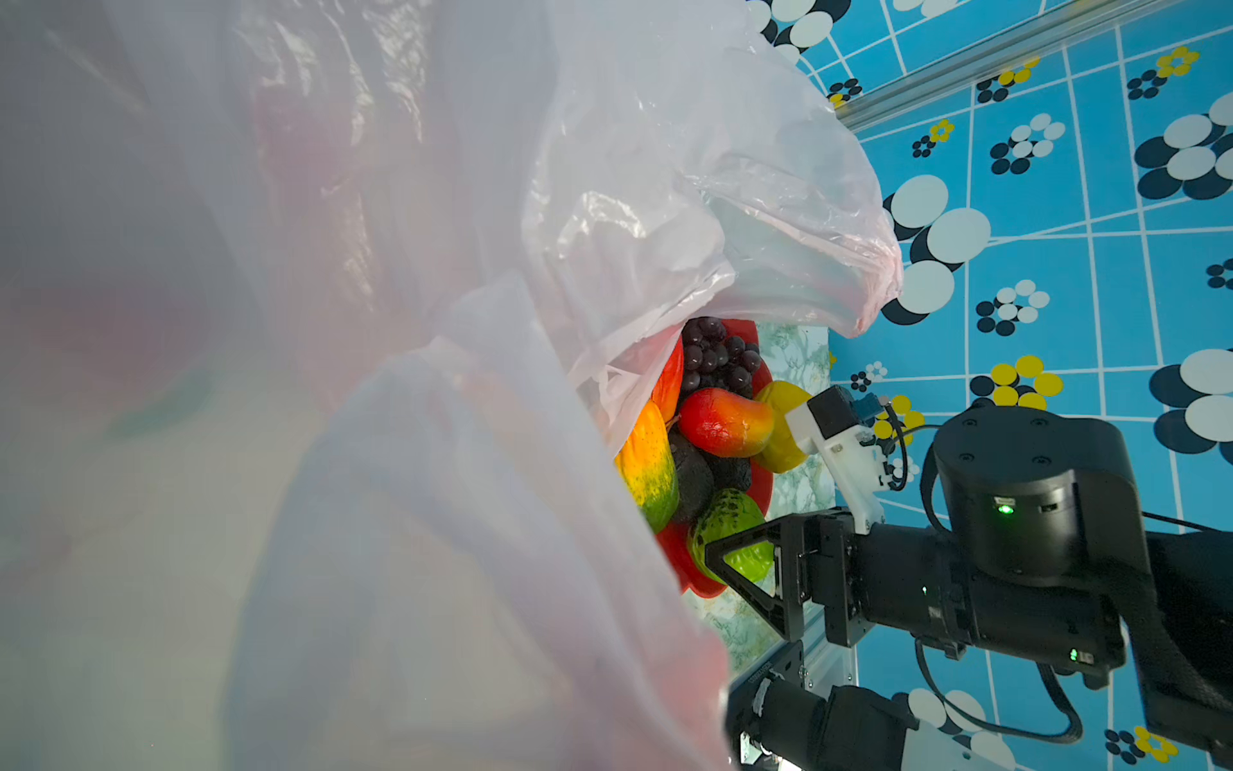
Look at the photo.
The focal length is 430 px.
Prompt: Measure longest side of the red-yellow-green fruit near (725, 421). No need to be exact. Say it as you would aloud.
Response: seventy-six millimetres

Prompt: What distance is the red-yellow-green fruit near (725, 421) from the camera at? No need to be exact. Say it as you would aloud.
Response: three hundred thirty-five millimetres

